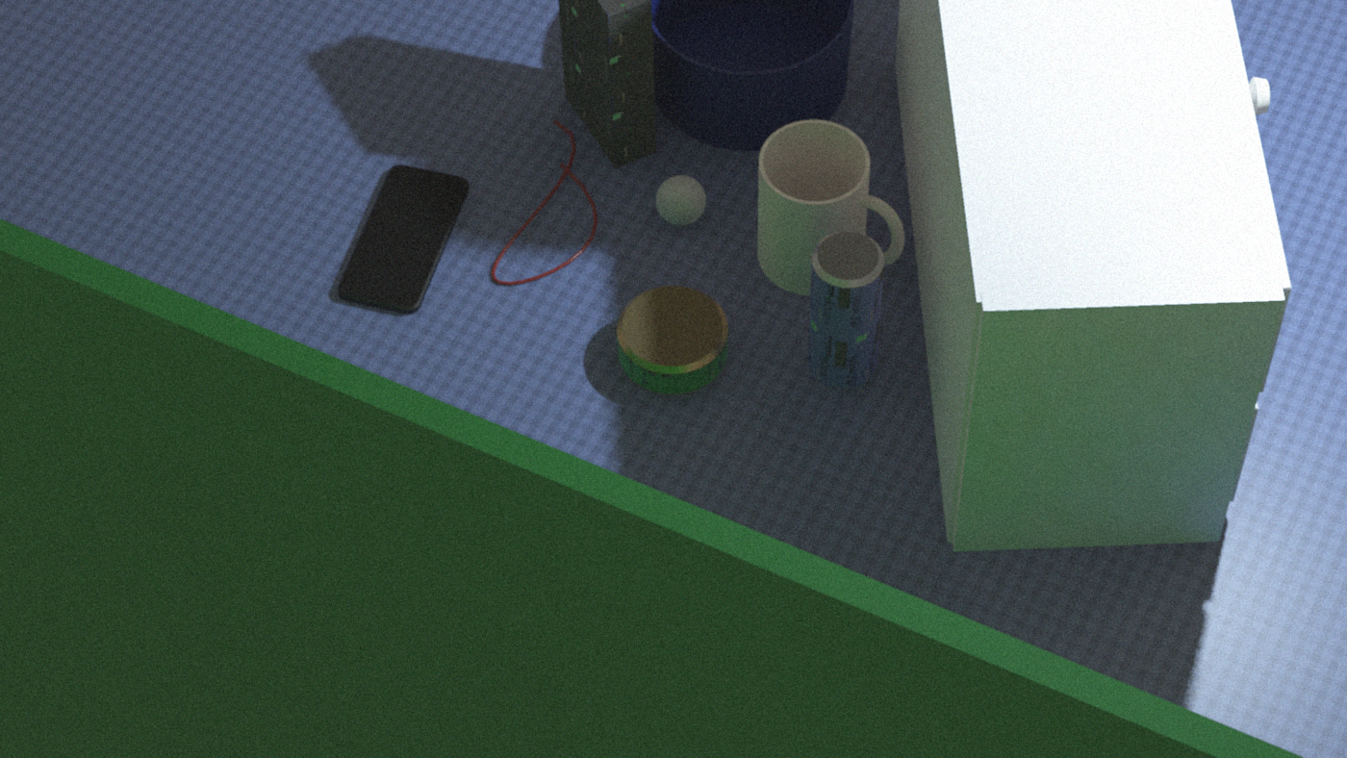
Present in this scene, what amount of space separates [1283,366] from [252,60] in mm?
885

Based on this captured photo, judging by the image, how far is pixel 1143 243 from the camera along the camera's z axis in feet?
5.906

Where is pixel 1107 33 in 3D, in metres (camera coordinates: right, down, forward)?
(0.303, -0.242, 1.911)

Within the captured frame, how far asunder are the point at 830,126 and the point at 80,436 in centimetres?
64.3

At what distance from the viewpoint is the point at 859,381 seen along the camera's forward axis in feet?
6.837

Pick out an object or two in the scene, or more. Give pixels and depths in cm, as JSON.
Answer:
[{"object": "mug", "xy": [813, 176], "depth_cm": 215.4}, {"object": "can", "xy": [673, 340], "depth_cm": 207.8}]

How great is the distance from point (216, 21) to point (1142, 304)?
926 mm

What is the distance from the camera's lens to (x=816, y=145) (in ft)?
6.969

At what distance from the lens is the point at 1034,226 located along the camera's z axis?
1810mm

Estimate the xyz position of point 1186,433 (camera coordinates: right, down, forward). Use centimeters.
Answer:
(35.5, 3.8, 189.1)

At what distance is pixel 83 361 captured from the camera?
1696 mm

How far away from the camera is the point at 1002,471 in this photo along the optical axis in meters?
1.922

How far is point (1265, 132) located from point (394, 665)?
0.880 metres

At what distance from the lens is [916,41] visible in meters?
2.101

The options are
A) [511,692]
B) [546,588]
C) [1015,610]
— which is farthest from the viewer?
[1015,610]

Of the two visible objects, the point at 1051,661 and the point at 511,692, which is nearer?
the point at 1051,661

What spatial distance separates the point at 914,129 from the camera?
7.024ft

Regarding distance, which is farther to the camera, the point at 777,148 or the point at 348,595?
the point at 777,148
